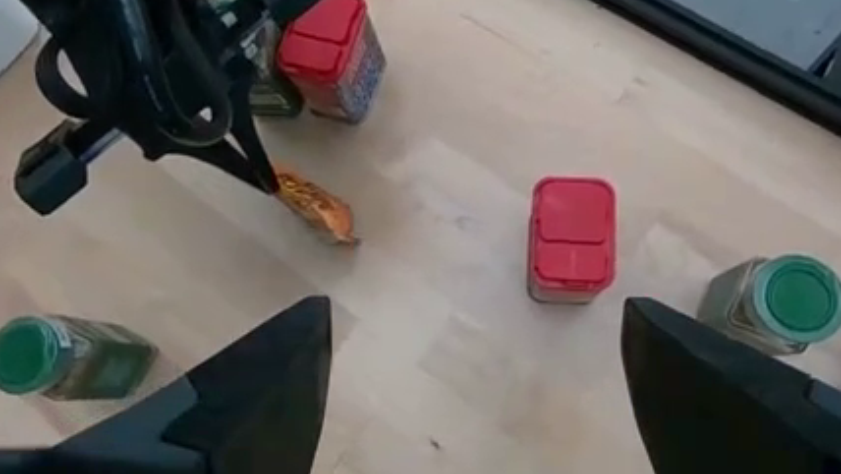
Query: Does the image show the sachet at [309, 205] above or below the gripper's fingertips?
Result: Above
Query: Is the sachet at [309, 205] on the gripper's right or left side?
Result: Left
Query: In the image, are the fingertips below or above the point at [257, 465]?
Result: Above
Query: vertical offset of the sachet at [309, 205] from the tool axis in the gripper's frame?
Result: 9.0 centimetres down
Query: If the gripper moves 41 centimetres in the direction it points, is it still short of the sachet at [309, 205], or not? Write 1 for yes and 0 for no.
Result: 0
